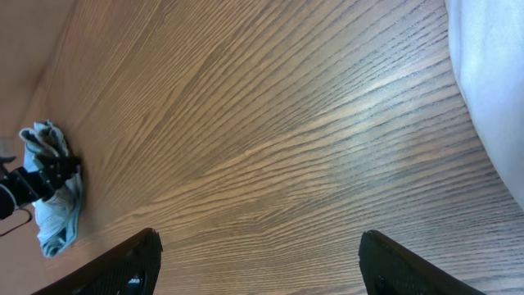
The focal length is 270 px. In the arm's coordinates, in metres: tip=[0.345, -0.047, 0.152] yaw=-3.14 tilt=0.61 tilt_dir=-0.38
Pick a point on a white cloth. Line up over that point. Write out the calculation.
White cloth: at (491, 74)
Where the gripper would land: (363, 154)
Offset right in the picture ≈ 0.073 m
Offset up in the picture ≈ 0.064 m
Picture right, in the arm's axes = (cos(yaw), sin(yaw)) = (cos(-3.14), sin(-3.14)) = (-1.000, -0.002)
Picture up, in the arm's axes = (-sin(yaw), cos(yaw)) = (0.002, -1.000)
Move = offset right × picture right + offset up × picture up = 0.073 × (-1.000, -0.002) + 0.064 × (0.002, -1.000) = (-0.073, -0.064) m
Target = tip + move = (0.345, -0.047) + (-0.073, -0.064) = (0.272, -0.111) m
Distance to move = √((-0.073)² + (-0.064)²) = 0.097 m
Lined up to begin with (within 0.02 m)? 0.097 ≥ 0.02, so no
